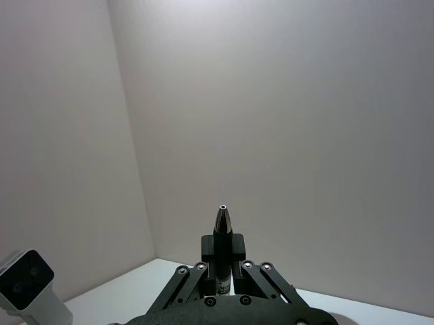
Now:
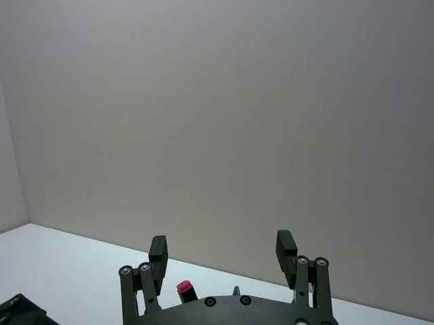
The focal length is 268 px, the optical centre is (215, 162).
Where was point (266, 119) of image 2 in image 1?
[339, 157]
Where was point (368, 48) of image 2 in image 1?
[419, 88]
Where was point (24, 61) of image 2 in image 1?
[150, 138]
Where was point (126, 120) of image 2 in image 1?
[225, 171]
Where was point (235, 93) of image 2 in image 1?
[310, 139]
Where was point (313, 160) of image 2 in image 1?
[389, 187]
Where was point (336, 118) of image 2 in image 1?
[403, 148]
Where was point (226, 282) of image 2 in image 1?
[327, 303]
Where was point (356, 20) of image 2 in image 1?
[402, 69]
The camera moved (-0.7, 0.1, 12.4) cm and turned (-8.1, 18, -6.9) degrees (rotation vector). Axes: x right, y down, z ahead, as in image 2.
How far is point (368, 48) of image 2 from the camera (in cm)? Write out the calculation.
Same point in image 1: (419, 88)
Lens distortion: small
Without the rotation = (419, 88) rotated by (8.1, -18, 6.9) degrees = (322, 79)
Parallax in x = 322 - 368 = -46 px
Pixels from centre = 322 - 215 = 107 px
Depth = (focal length * move right - pixels from centre * move ahead) / parallax = (268 * (-0.7) - 107 * 12.4) / (-46) = (-187.6 - 1326.8) / (-46) = -1514.4 / (-46) = 32.9 cm
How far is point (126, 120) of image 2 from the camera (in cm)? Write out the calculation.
Same point in image 1: (225, 171)
Lens distortion: small
Without the rotation = (225, 171) rotated by (8.1, -18, 6.9) degrees = (140, 128)
Parallax in x = 140 - 126 = 14 px
Pixels from centre = 140 - 215 = -75 px
Depth = (focal length * move right - pixels from centre * move ahead) / parallax = (268 * (-0.7) - (-75) * 12.4) / 14 = (-187.6 - (-930)) / 14 = 742.4 / 14 = 53.0 cm
